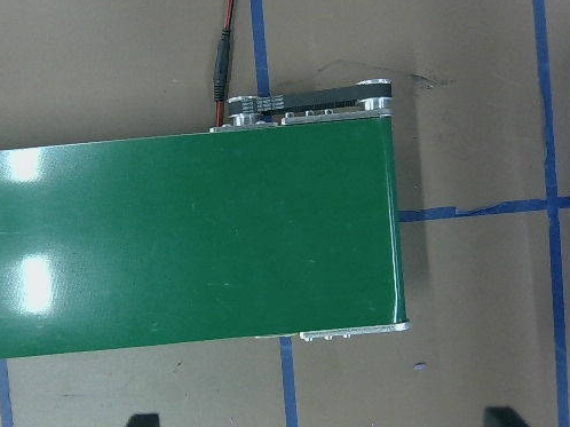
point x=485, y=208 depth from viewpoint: 45 cm
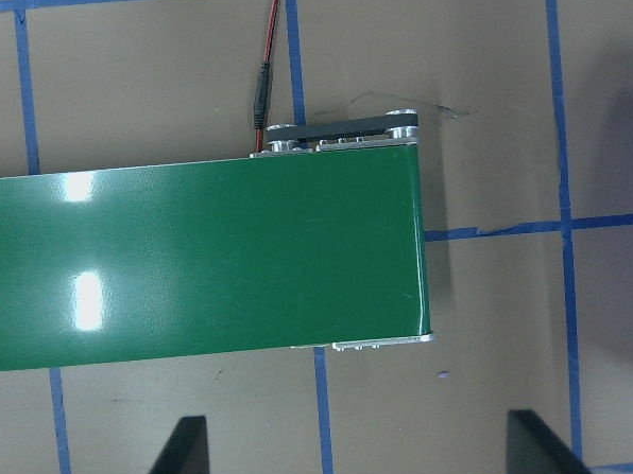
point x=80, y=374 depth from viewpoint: 45 cm
